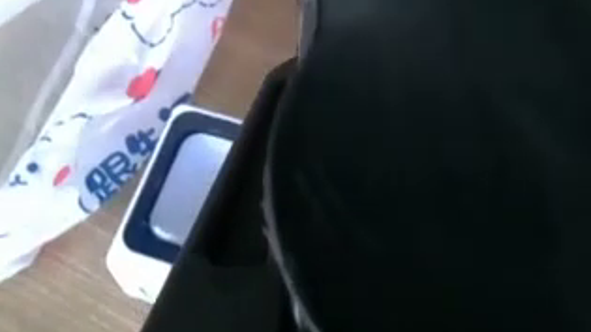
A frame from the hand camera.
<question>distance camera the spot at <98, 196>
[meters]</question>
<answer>0.399 meters</answer>
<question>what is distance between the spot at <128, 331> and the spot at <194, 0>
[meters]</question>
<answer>0.211 meters</answer>
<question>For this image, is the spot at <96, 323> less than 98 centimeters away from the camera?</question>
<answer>Yes</answer>
